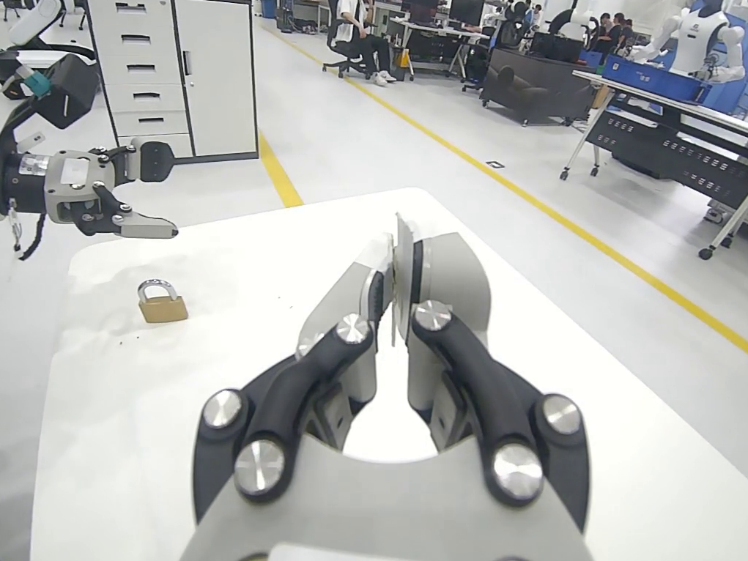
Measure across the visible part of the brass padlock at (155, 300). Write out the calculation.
True span ≈ 4.6 cm
Edge pixels: (139, 302), (182, 298)
Span in pixels = sqrt((182 - 139)^2 + (302 - 298)^2) = 43 px
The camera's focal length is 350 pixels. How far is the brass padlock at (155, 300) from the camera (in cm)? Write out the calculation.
Distance from the camera = focal length * true span / span in pixels = 350 * 4.6 / 43 = 37.4 cm
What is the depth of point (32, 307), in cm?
118.5
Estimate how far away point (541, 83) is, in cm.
335.8
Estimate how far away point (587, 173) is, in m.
2.776
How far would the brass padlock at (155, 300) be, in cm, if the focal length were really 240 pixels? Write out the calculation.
Distance from the camera = focal length * true span / span in pixels = 240 * 4.6 / 43 = 25.7 cm
